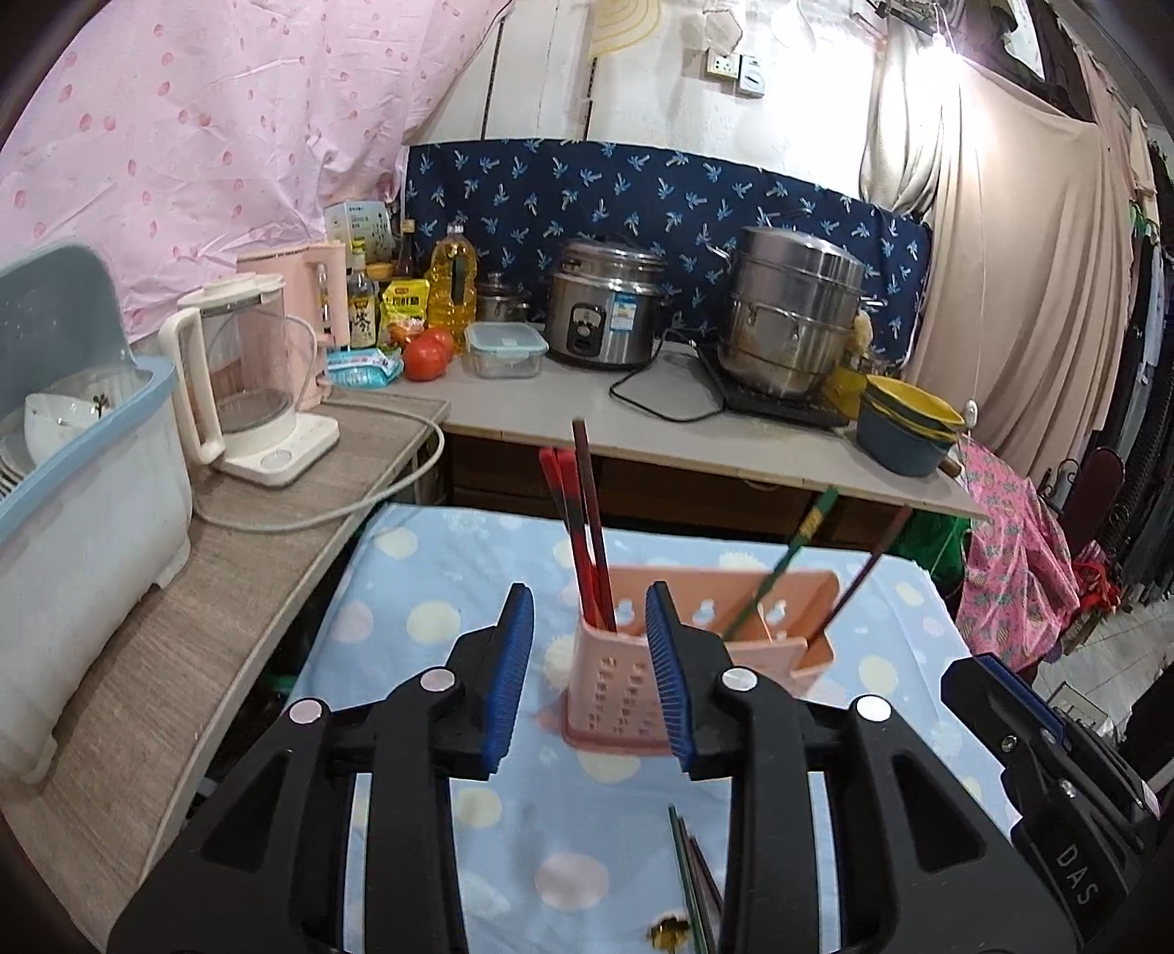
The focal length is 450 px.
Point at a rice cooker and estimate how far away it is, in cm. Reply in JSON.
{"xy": [605, 286], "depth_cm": 82.8}
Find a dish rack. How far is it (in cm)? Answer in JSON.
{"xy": [609, 700], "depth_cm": 26.8}
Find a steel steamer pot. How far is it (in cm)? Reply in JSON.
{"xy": [792, 299], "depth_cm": 72.3}
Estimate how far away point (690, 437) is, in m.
0.73
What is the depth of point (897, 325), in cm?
94.4
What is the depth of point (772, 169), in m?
0.97
